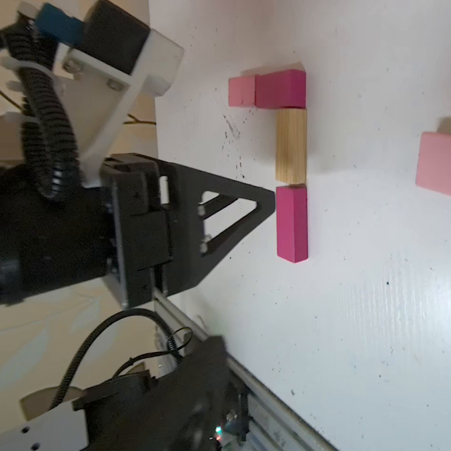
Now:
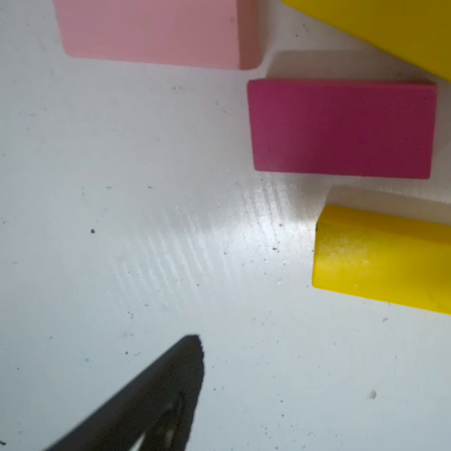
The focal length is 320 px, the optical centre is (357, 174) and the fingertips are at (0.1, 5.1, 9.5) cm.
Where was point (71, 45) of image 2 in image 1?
[419, 180]
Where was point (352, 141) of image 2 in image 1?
out of view
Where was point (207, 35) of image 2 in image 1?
out of view
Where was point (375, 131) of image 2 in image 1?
out of view
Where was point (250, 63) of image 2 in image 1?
out of view
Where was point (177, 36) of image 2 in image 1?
out of view
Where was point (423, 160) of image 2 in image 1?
out of view
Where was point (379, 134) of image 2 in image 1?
out of view
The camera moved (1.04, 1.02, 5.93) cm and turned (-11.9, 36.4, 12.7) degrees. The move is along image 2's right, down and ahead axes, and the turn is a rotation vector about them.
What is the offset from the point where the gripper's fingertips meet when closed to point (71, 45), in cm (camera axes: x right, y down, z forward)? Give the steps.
Match in image 1: (419, 180)
Lens distortion: small
Without the rotation = (419, 180) rotated by (11.9, -36.4, -12.7) degrees = (196, 118)
Shift in x = 196 − 71 = 125 px
Pixels from centre = 196 − 357 = -161 px
Depth = (focal length × move right − pixels from centre × move ahead) ÷ shift = (320 × 1.04 − (-161) × 5.93) ÷ 125 = (332.8 − (-954.73)) ÷ 125 = 1287.53 ÷ 125 = 10.3 cm
Right of the camera ≈ -9.3 cm
Down from the camera ≈ -3.9 cm
From the fingertips = (right, down, depth) − fingertips = (-9.3, -3.9, 10.3) − (0.1, 5.1, 9.5) = (-9.4, -9.0, 0.8) cm
If I closed now, would that point be between the fingertips? no
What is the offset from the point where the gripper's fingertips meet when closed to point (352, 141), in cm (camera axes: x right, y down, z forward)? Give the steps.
Match in image 1: out of view, so can't triangulate
Estimated depth ≈ 10.6 cm
Right of the camera = (x − centre x) × depth ÷ focal length = (352 − 357) × 10.6 ÷ 320 = -0.2 cm
Down from the camera = (y − centre y) × depth ÷ focal length = (141 − 174) × 10.6 ÷ 320 = -1.1 cm
From the fingertips = (right, down, depth) − fingertips = (-0.2, -1.1, 10.6) − (0.1, 5.1, 9.5) = (-0.3, -6.2, 1.1) cm
If I closed now, would that point be between the fingertips? no
